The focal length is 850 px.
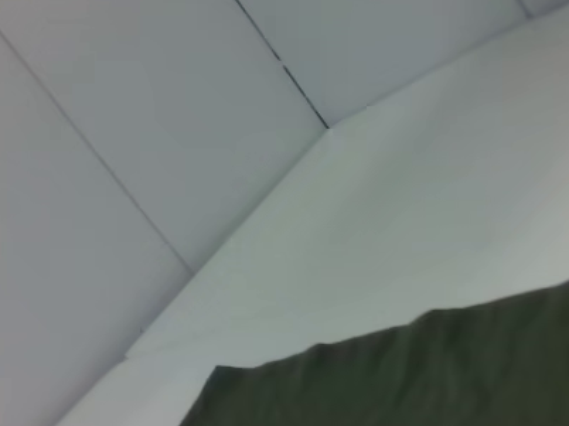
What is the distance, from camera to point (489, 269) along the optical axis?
0.62m

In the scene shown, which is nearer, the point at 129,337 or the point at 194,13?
the point at 129,337

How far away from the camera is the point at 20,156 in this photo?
1123 mm

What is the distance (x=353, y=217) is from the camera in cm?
95.0

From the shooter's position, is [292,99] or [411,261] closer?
[411,261]

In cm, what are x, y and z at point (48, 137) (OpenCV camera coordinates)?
(-32.1, -10.2, 115.7)

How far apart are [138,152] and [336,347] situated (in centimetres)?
66.6

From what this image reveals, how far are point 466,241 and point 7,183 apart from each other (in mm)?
653

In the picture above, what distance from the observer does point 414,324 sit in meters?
0.61

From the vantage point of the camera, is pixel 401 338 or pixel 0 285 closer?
pixel 401 338

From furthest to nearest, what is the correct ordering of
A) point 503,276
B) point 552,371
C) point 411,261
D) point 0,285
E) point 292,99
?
1. point 292,99
2. point 0,285
3. point 411,261
4. point 503,276
5. point 552,371

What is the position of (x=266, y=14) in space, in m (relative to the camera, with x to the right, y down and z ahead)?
(-0.029, -0.324, 1.411)

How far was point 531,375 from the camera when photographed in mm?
466

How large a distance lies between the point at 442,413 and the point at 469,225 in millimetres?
258

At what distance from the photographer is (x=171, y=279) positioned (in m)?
1.23

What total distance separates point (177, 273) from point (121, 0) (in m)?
0.42

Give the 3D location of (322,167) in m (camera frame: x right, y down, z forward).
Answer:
(0.055, -0.066, 1.260)

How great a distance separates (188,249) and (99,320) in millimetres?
189

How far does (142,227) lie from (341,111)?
0.42 meters

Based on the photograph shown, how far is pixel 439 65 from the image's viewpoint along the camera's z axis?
130.2 centimetres

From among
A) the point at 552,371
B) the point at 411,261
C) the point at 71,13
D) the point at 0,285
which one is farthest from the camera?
the point at 71,13

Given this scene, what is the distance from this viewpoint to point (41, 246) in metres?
1.11

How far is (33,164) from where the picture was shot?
3.714 ft
